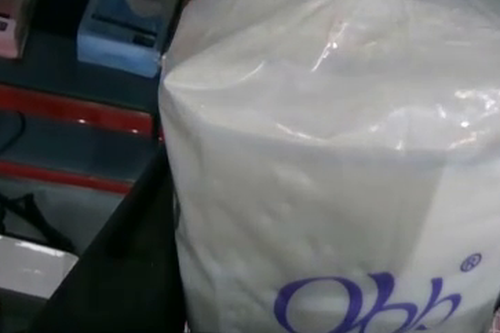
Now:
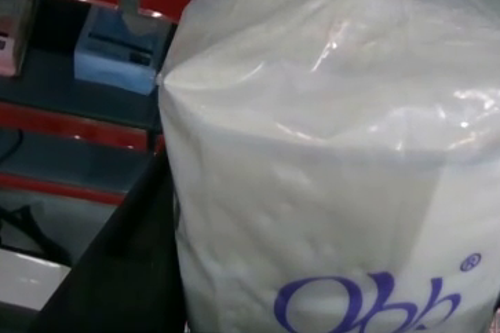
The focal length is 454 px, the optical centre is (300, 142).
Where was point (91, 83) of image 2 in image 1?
[95, 65]
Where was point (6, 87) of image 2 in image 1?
[8, 70]
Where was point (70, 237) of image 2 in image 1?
[74, 226]
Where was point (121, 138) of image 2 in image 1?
[126, 122]
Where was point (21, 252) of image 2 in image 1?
[25, 240]
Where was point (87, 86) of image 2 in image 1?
[90, 68]
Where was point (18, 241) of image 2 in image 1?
[22, 229]
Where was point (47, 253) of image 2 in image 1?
[51, 242]
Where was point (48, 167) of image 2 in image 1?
[52, 155]
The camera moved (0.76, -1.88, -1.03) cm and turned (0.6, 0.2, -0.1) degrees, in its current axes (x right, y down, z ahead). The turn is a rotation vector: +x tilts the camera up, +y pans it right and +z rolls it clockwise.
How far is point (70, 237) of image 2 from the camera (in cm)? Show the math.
In image 1: (74, 226)
Lens distortion: small
With the camera's turn undone = (74, 226) rotated by (-0.6, -0.2, 0.1) degrees = (71, 231)
Disparity in y = 231 - 237 = -6 px, too small to triangulate
Depth: about 108.1 cm
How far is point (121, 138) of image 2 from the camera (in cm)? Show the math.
In image 1: (126, 122)
Lens distortion: small
With the camera's turn undone = (126, 122) rotated by (-0.6, -0.2, 0.1) degrees = (124, 126)
Disparity in y = 126 - 138 = -12 px
Pixels from centre = 126 - 142 = -16 px
Depth = (focal length * move down - pixels from centre * move ahead) / disparity = (454 * (-1.88) - (-16) * (-1.03)) / (-12) = (-853.52 - 16.48) / (-12) = -870 / (-12) = 72.5 cm
